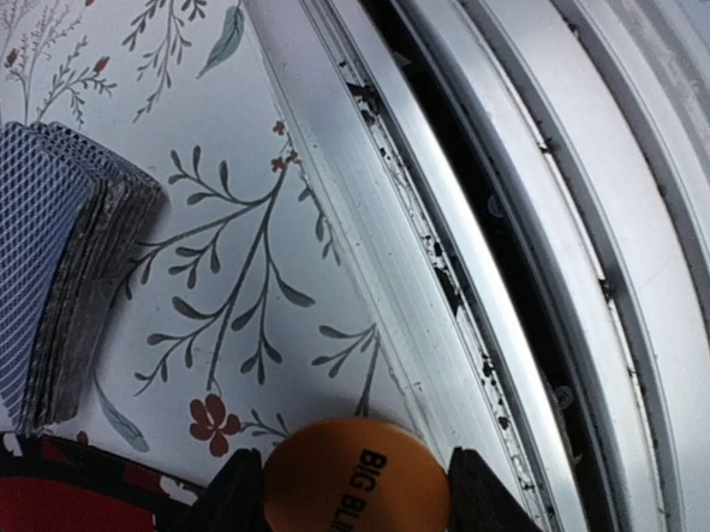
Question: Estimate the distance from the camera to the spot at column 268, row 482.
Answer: 3.4 in

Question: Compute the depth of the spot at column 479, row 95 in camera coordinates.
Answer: 4.0 in

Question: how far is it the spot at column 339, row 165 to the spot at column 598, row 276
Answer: 3.0 in

